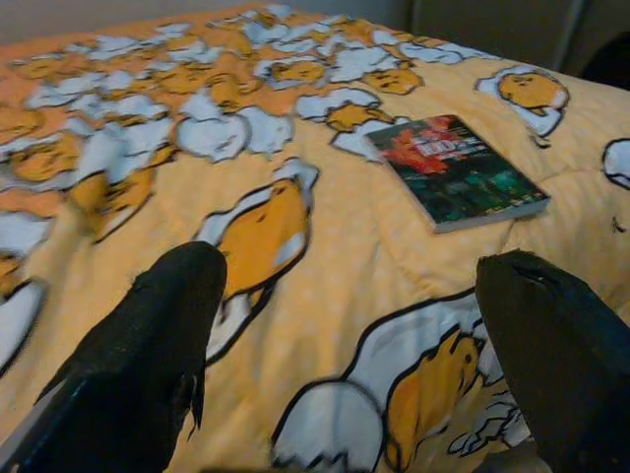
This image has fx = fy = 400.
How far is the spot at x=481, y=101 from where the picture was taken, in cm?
61.1 cm
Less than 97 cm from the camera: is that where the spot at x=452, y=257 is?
Yes
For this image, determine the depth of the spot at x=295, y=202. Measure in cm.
43.3 cm
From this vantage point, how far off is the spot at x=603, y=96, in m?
0.634 m
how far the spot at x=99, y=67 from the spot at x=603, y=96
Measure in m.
0.981 m
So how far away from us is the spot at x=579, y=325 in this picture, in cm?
6.6 cm
